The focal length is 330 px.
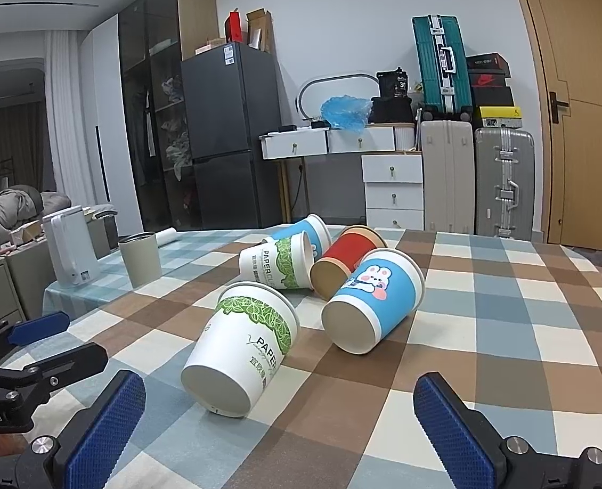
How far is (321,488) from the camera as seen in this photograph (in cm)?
15.5

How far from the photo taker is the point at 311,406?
0.228 m

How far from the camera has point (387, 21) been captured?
196.8cm

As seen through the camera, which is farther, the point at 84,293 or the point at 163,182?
the point at 163,182

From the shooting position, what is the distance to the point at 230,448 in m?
0.189

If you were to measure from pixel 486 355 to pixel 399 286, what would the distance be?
11.0 cm

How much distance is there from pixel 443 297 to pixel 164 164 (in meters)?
2.931

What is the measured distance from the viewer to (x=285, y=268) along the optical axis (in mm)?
415

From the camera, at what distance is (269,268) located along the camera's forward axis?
1.381 ft

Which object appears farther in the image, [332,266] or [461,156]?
[461,156]

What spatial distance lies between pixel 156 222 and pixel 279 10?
90.85 inches

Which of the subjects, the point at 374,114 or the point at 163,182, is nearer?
the point at 374,114

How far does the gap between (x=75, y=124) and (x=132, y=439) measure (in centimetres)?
387.9

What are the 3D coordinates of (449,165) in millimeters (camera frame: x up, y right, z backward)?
(494, 893, -1795)

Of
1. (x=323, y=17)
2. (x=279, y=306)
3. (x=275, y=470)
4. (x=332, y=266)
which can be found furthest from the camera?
(x=323, y=17)

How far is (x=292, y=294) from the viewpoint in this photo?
423mm

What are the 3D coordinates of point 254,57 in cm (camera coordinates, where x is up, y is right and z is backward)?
(144.4, -32.5, -220.0)

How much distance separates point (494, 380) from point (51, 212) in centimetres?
230.8

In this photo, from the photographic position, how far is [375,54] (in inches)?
82.13

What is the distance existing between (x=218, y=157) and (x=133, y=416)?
2.446 m

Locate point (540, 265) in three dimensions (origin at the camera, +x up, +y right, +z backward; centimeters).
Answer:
(-2.0, 41.0, -44.9)

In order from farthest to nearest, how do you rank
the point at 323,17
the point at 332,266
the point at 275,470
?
the point at 323,17 > the point at 332,266 > the point at 275,470

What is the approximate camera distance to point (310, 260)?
43.5 cm
